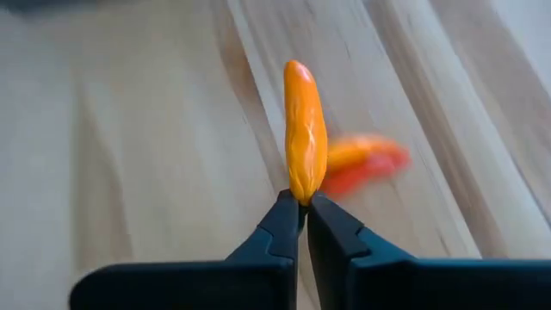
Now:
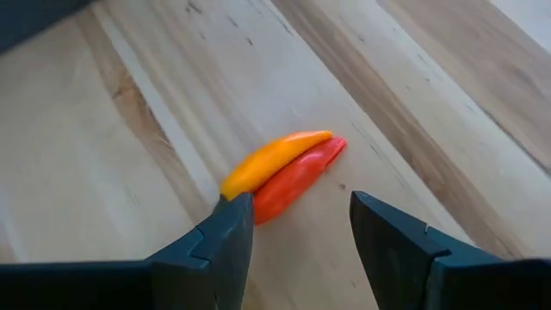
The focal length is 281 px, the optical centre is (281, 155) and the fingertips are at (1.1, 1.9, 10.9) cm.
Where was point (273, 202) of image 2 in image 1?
[344, 186]
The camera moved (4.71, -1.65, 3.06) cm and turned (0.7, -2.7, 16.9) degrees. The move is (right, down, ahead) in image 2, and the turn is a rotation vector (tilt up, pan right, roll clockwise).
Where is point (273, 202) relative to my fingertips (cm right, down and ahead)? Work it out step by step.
In image 1: (344, 186)
Lens distortion: small
Without the rotation = (344, 186) rotated by (-0.7, 2.7, -16.9) degrees = (365, 168)
Shift in x = 365 - 273 = 92 px
Pixels from centre = 365 - 281 = 84 px
Depth = (focal length * move right - pixels from centre * move ahead) / shift = (281 * 4.71 - 84 * 3.06) / 92 = (1323.51 - 257.04) / 92 = 1066.47 / 92 = 11.6 cm
Right of the camera = (x - centre x) * depth / focal length = (273 - 281) * 11.6 / 281 = -0.3 cm
Down from the camera = (y - centre y) * depth / focal length = (202 - 155) * 11.6 / 281 = 1.9 cm
Offset = (right, down, depth) - fingertips = (-0.3, 1.9, 11.6) - (1.1, 1.9, 10.9) = (-1.4, 0.0, 0.7) cm
Between the fingers? maybe
